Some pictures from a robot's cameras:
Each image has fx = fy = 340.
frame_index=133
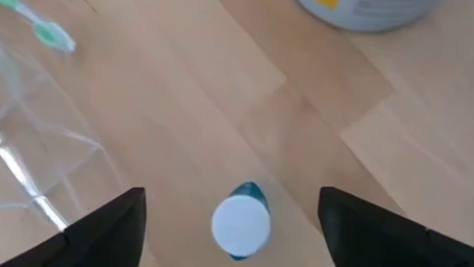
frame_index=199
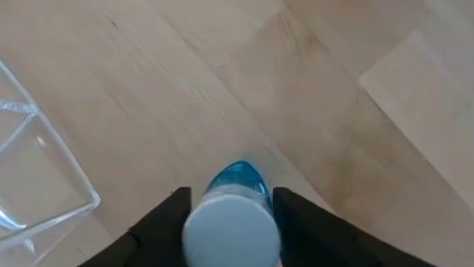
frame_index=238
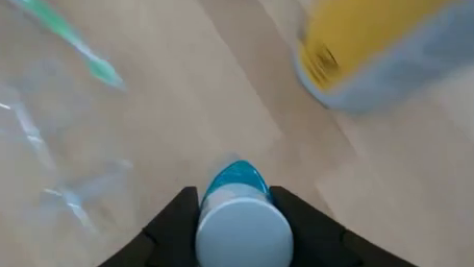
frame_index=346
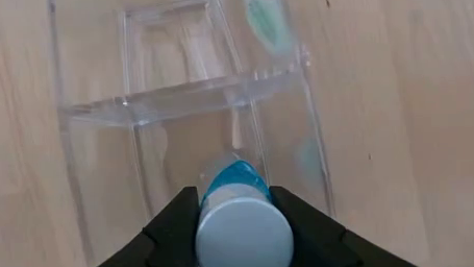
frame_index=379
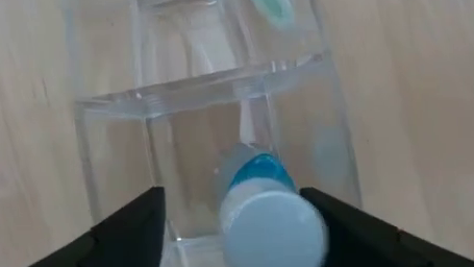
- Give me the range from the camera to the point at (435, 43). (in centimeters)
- That's 17.7 centimeters.
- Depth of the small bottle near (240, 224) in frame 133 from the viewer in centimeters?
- It's about 12.7 centimeters away.
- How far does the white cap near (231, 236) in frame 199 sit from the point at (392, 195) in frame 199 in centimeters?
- approx 11.8 centimeters
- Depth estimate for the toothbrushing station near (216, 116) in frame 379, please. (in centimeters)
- The camera is 16.8 centimeters from the toothbrushing station near (216, 116) in frame 379.
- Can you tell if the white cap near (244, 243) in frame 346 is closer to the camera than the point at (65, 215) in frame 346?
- yes
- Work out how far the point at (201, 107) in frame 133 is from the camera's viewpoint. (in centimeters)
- I'd say 22.8 centimeters.
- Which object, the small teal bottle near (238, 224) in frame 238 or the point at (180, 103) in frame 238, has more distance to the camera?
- The point at (180, 103) in frame 238 is deeper.
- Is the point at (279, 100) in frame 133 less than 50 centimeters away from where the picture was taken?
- yes
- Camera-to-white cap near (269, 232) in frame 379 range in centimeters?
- About 7.6 centimeters from the camera.
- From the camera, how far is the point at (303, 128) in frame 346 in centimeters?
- I'd estimate 17.4 centimeters.
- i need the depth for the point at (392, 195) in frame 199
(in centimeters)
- Roughly 16.7 centimeters.
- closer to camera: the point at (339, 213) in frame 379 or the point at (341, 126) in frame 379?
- The point at (339, 213) in frame 379 is closest.
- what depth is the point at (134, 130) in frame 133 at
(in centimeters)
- It's about 22.7 centimeters away.
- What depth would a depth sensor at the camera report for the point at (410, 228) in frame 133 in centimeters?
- Looks like 8.0 centimeters.
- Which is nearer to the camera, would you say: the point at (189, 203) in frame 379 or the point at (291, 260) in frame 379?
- The point at (291, 260) in frame 379 sits closer.
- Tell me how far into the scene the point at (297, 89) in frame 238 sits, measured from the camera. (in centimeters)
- Somewhere near 31.5 centimeters.
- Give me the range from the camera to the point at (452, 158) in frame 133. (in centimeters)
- I'd say 21.8 centimeters.
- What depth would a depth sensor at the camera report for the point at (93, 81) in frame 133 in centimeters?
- The point at (93, 81) in frame 133 sits about 23.4 centimeters away.
